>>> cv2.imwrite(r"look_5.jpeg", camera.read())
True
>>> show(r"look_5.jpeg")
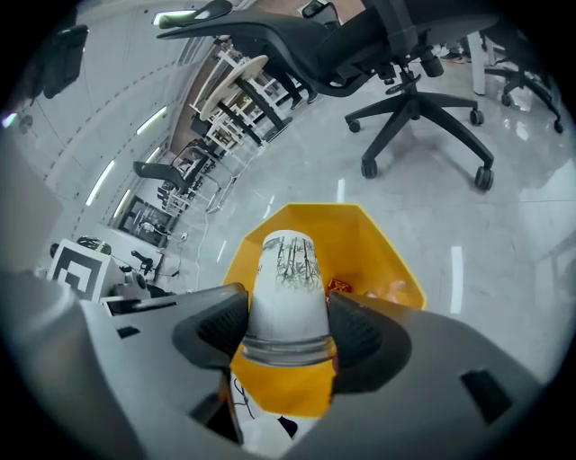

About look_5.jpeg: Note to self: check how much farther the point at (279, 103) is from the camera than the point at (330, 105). 1.864 m.
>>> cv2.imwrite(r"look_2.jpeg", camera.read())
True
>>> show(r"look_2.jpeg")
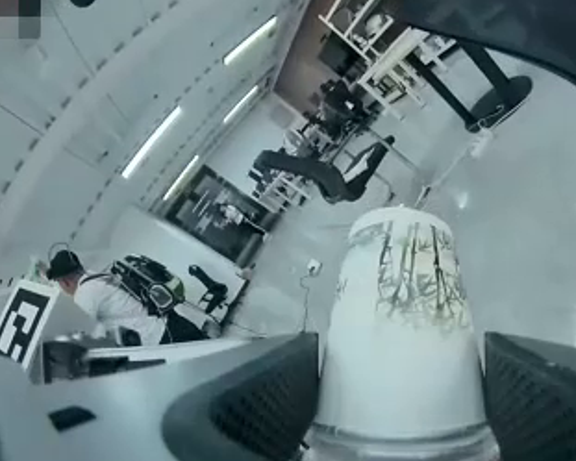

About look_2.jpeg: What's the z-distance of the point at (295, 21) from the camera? 4.935 m.
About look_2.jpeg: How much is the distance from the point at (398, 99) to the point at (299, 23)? 2.750 m.
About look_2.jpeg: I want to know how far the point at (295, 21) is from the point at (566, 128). 5.721 m.
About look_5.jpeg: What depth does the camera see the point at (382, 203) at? 0.369 m.
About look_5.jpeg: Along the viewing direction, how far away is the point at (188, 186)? 1.154 m.
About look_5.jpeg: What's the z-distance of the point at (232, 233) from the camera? 0.915 m.
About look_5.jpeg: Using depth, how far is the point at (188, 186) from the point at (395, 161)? 1.592 m.
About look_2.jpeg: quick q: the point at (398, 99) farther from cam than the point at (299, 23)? No.
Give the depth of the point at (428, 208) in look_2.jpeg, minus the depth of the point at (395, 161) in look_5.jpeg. 1.161 m.
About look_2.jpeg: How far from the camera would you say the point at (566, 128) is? 0.779 m.
